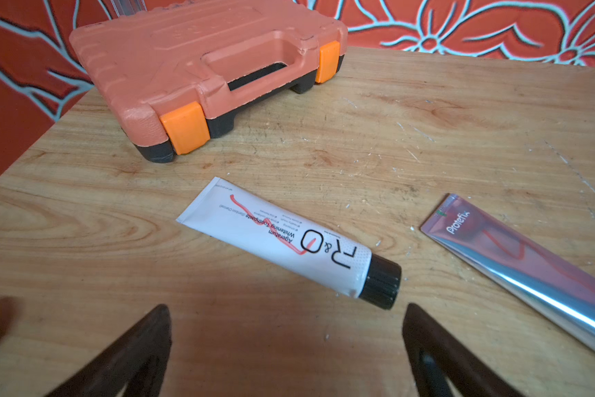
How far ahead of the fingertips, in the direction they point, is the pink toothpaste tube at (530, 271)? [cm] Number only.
5.1
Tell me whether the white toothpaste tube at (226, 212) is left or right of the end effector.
left
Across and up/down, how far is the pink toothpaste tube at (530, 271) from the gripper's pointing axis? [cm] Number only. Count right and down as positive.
[+16.6, +3.0]
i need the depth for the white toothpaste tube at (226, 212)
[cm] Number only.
17.6
